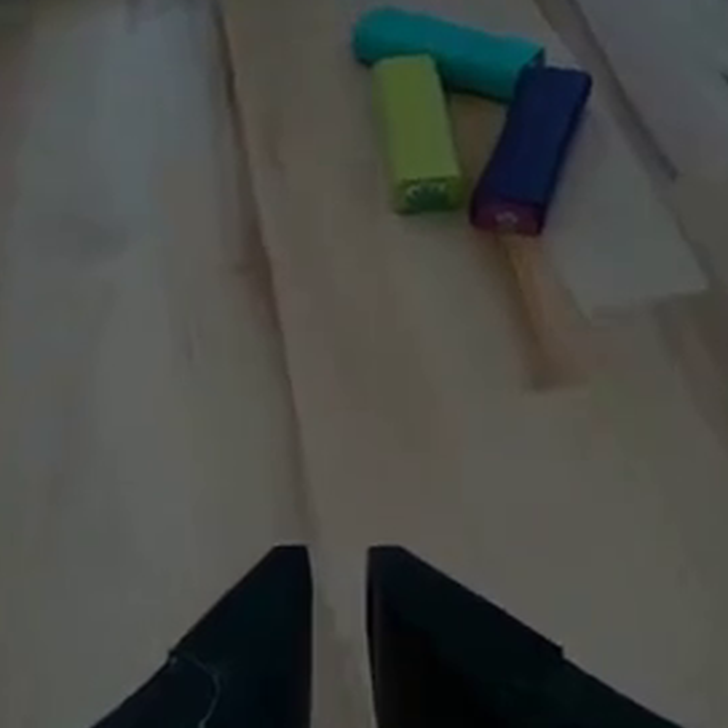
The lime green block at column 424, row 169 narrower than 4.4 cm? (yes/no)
Yes

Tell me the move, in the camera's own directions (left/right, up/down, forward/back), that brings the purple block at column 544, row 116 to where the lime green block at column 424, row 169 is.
Left by 4.4 cm, down by 2.1 cm, back by 0.8 cm

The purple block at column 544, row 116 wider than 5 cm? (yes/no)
No

